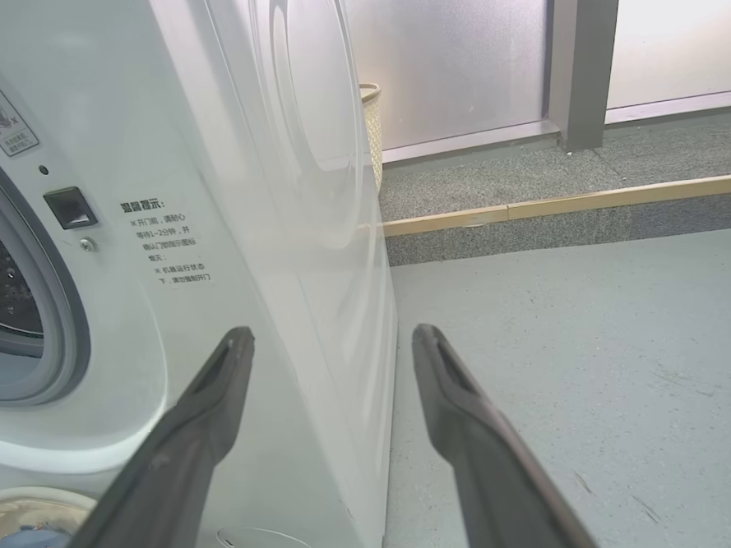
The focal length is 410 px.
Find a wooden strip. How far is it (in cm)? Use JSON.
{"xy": [615, 198], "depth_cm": 81.6}
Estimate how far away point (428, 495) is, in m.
0.530
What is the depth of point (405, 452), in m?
0.585
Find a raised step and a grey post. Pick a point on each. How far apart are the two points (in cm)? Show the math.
Raised step: at (714, 142), depth ~ 86.6 cm
Grey post: at (580, 67), depth ~ 88.4 cm
Gap across the image ~ 34.0 cm
Depth gap = 88.4 - 86.6 = 1.8 cm
Distance = sqrt(gap across the image**2 + depth gap**2) = sqrt(34.0**2 + 1.8**2) = 34.0 cm
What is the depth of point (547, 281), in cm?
81.9
